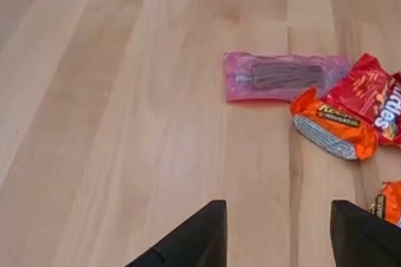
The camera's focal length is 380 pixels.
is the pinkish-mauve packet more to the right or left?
right
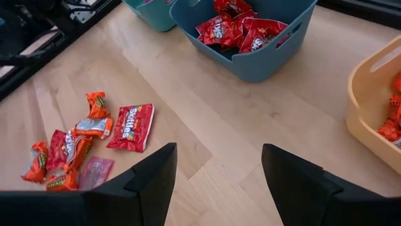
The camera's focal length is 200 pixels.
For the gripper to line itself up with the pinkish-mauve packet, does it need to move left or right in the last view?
left
